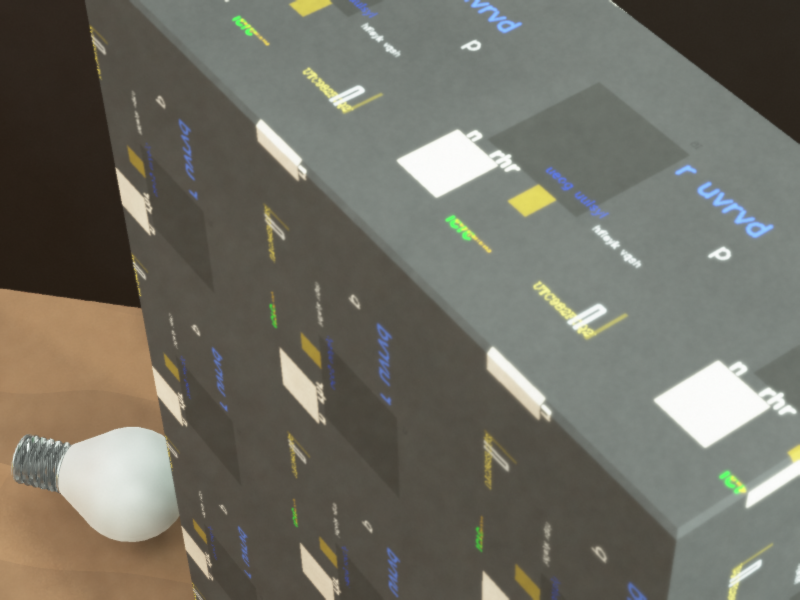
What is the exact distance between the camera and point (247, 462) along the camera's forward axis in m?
0.346

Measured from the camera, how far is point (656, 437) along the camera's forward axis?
0.223m

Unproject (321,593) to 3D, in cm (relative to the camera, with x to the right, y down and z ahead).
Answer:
(-1.5, 5.5, 34.4)

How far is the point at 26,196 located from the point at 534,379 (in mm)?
847

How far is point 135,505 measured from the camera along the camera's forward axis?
0.468 m

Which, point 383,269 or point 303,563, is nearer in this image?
point 383,269

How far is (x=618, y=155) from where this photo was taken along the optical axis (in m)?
0.258

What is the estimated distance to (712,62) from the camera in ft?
2.864

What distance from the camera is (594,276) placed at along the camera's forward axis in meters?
0.242

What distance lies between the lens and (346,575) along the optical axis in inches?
12.85

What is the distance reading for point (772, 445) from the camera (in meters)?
0.222

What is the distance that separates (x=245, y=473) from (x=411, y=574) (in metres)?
0.063

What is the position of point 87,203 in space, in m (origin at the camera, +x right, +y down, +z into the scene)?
(-0.177, -0.055, 1.036)

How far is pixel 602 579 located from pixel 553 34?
87 mm

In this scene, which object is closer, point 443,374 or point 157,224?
point 443,374

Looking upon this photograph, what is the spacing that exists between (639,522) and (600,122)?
0.068 meters

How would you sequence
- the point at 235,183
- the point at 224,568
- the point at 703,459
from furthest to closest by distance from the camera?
the point at 224,568
the point at 235,183
the point at 703,459
